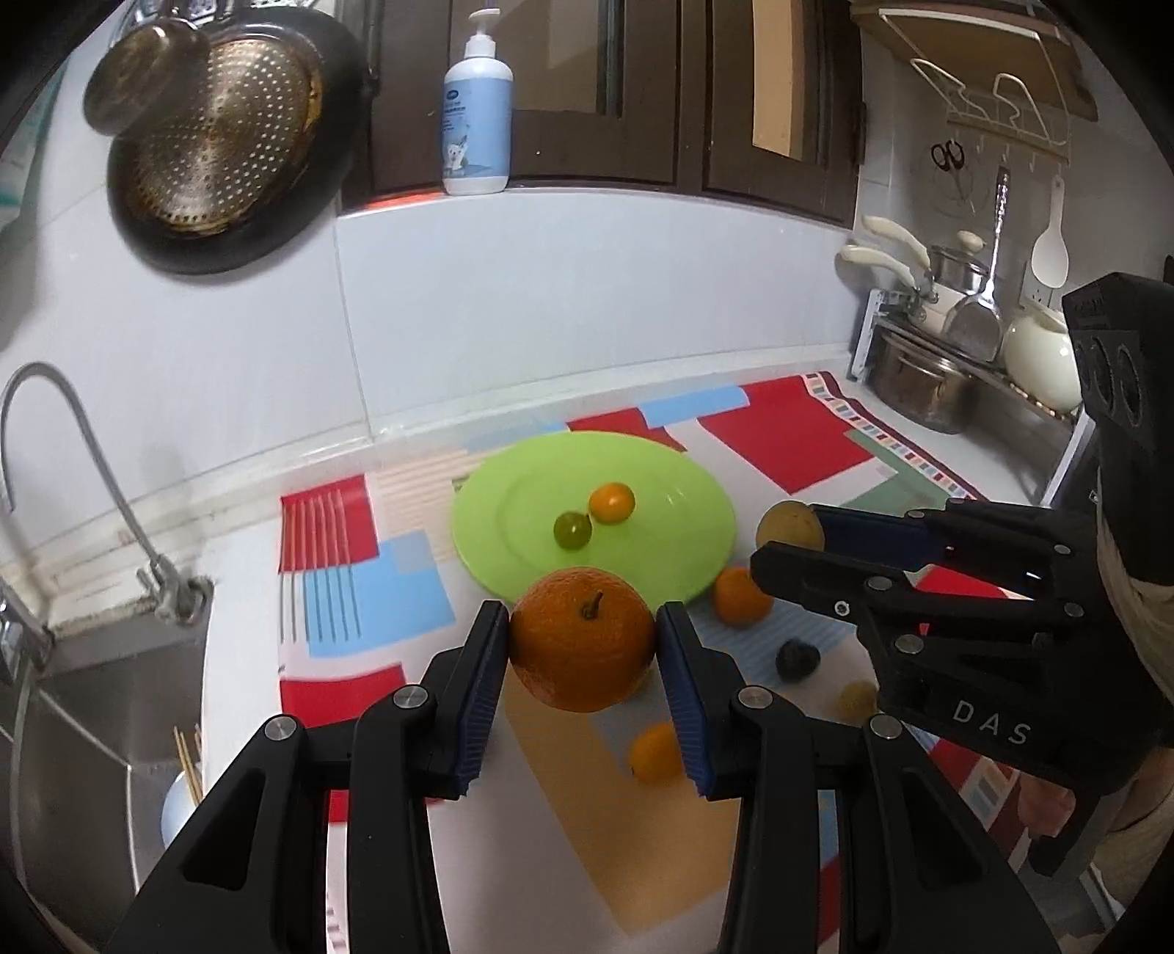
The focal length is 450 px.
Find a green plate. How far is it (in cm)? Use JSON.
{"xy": [674, 544], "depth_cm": 33.0}
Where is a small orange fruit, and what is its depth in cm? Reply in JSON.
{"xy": [654, 756], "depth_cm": 18.9}
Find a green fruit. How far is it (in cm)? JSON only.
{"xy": [572, 528], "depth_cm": 31.8}
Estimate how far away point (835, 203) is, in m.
0.524
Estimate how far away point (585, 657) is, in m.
0.101
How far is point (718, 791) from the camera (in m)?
0.065
